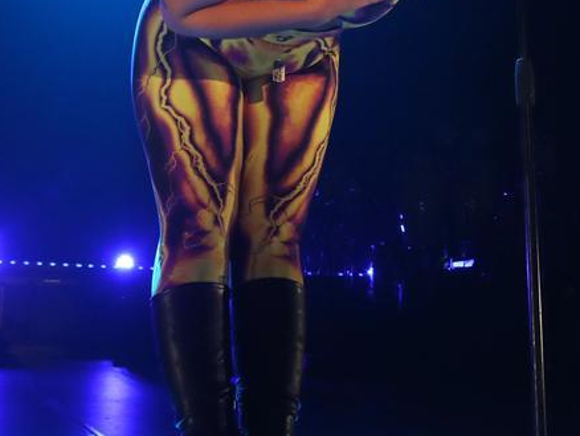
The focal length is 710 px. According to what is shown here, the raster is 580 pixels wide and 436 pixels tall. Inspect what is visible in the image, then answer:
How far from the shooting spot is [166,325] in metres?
1.25

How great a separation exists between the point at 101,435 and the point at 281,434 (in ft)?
5.29

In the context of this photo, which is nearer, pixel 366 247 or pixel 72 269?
pixel 366 247

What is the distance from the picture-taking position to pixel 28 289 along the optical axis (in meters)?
9.10

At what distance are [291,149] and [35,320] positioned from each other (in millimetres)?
8552

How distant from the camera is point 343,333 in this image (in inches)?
239

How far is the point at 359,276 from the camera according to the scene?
6659 millimetres

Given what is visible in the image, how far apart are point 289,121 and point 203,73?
195 mm

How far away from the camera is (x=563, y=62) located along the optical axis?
19.0 feet

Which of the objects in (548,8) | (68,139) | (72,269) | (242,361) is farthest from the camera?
(72,269)

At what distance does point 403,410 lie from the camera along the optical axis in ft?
12.2

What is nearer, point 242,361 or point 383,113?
point 242,361

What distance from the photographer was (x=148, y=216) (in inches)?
294

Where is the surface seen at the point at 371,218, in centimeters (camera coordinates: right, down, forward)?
(82, 0, 705)

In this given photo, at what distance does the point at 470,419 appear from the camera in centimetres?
332

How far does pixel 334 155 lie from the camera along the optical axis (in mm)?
6963

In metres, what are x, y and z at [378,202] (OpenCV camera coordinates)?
(0.88, -0.16, 6.98)

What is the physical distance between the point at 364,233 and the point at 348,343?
1.41 meters

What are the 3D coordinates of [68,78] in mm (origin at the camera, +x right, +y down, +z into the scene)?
(-1828, -1173, 6084)

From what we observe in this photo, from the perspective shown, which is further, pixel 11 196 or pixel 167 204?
pixel 11 196

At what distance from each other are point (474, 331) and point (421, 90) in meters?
2.27

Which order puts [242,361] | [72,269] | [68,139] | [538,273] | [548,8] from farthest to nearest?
[72,269] → [68,139] → [548,8] → [538,273] → [242,361]

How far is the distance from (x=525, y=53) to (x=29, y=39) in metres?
4.99
